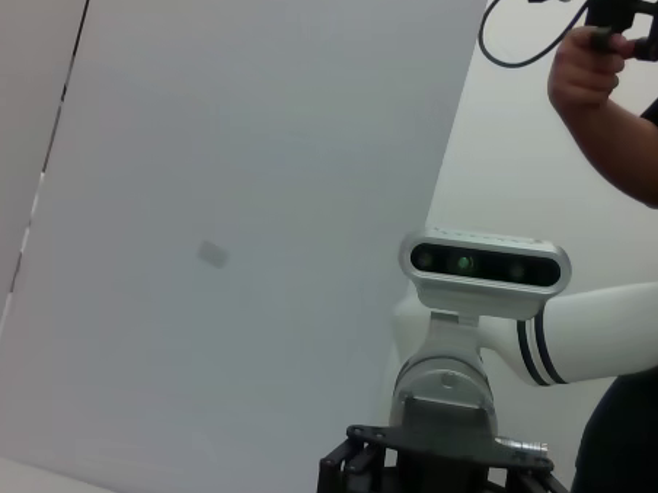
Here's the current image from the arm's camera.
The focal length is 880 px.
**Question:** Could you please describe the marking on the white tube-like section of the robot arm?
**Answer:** It has two dark bands running around it.

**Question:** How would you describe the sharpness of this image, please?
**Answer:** Slightly soft and grainy

**Question:** Estimate the camera's range to the person near (657, 138). Reply in plain English.
**Answer:** Roughly 39.1 in from the viewpoint.

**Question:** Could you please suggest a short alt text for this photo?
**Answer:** A white robot arm with a camera mounted on it stands by a pale wall or panel, with part of a person at the right edge.

